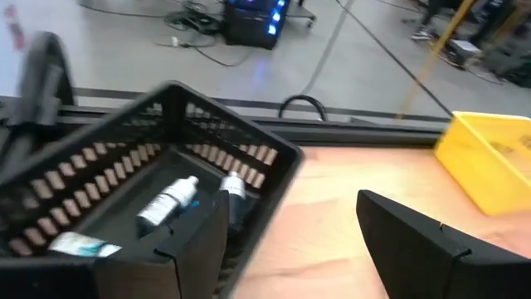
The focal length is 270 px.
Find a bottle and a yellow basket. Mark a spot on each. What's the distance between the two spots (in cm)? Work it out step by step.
Bottle: pixel (174, 198), depth ≈ 17.6 cm
Yellow basket: pixel (484, 145), depth ≈ 26.6 cm
Difference across the image ≈ 28.0 cm
Depth difference = 26.6 − 17.6 = 9.0 cm
Straight-line distance = √(difference across the image² + depth difference²) = √(28.0² + 9.0²) = 29.4 cm
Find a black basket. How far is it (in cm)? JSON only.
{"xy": [80, 190], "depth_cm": 15.2}
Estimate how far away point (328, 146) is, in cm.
27.7
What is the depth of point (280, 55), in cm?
226.3
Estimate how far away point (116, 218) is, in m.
0.17
